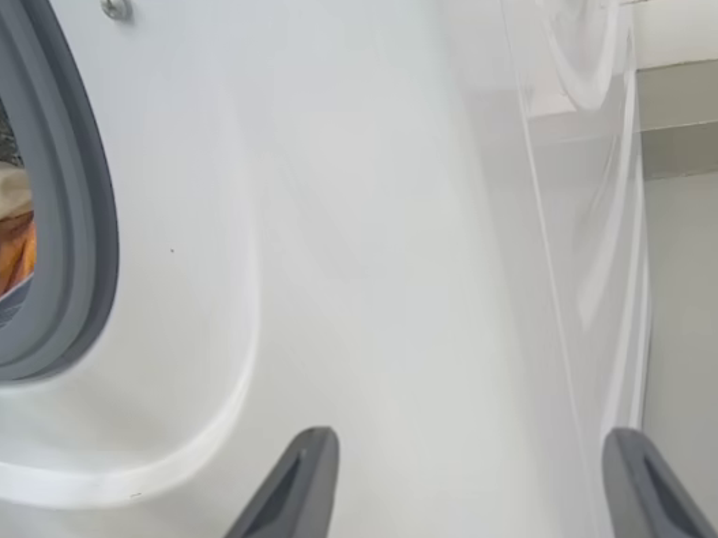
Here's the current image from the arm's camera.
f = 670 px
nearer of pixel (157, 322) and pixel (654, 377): pixel (157, 322)
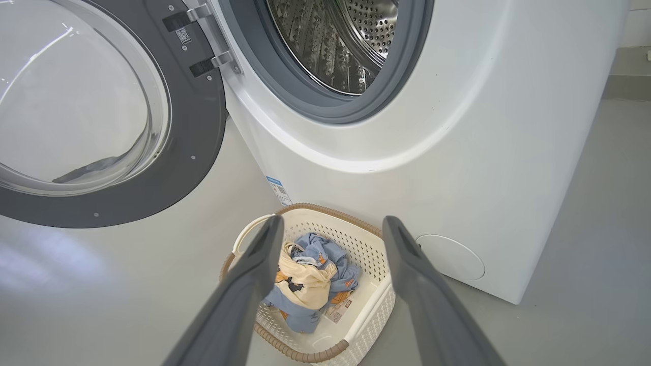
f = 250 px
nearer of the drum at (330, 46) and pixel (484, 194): pixel (484, 194)
